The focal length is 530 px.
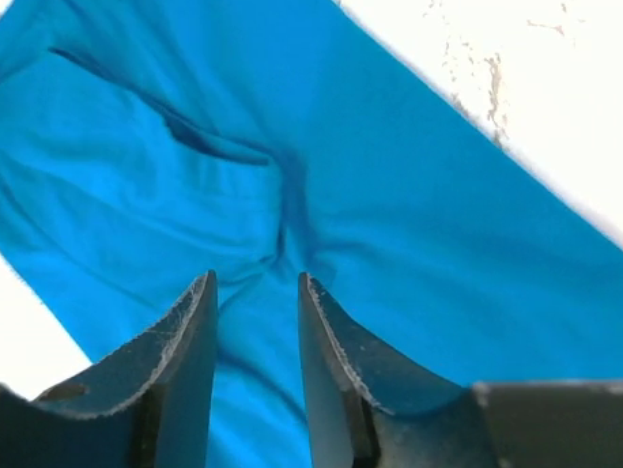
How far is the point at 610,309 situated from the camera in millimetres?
224

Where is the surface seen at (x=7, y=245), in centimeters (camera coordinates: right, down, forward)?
(-19.2, 0.7, 31.9)

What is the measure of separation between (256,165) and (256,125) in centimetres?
2.1

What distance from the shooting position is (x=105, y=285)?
30.0 cm

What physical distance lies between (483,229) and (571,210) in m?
0.035

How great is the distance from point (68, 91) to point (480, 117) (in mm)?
218

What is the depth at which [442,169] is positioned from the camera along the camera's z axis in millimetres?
238

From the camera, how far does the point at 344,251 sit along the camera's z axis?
0.254 metres

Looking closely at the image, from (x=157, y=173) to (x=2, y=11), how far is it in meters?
0.158

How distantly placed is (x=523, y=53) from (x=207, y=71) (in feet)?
0.478

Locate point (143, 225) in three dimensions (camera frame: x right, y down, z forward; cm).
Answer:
(-9.3, -0.5, 28.8)

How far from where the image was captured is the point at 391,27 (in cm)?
24.2

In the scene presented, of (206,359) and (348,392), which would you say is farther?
(206,359)

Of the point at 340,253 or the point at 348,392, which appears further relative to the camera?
the point at 340,253

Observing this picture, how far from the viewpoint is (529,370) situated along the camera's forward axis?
0.773 feet

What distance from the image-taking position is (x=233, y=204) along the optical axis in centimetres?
26.3

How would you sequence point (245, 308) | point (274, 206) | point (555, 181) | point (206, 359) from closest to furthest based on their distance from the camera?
point (206, 359) → point (555, 181) → point (274, 206) → point (245, 308)

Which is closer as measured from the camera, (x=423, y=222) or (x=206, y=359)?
(x=206, y=359)

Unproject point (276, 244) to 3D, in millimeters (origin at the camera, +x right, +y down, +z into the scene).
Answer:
(-17, 5, 258)

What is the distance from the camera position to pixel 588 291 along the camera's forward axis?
0.742 feet

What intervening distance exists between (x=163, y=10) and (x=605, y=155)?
218mm

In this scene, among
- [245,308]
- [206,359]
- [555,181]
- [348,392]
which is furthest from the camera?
[245,308]

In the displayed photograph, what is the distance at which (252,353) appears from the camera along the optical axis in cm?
27.5
